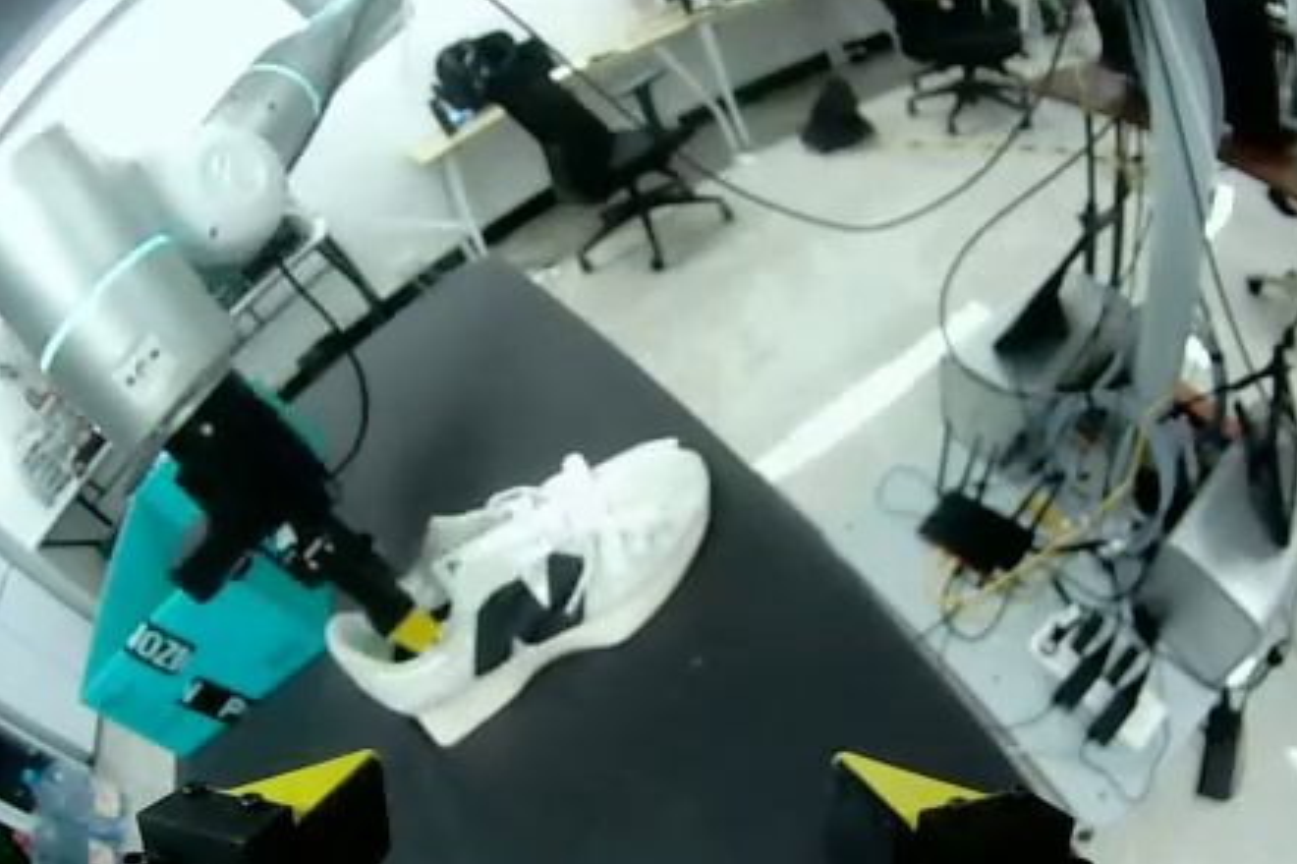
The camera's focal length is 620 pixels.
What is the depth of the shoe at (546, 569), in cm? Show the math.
True size: about 27.6 cm
Edge pixels: (359, 682), (708, 473)
Size in the image = sqrt((708 - 359)^2 + (682 - 473)^2) = 407 px
Depth = focal length * true size / size in the image = 620 * 27.6 / 407 = 42.0 cm
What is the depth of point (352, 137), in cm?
247.2
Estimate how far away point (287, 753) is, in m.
0.508
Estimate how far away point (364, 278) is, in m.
2.966
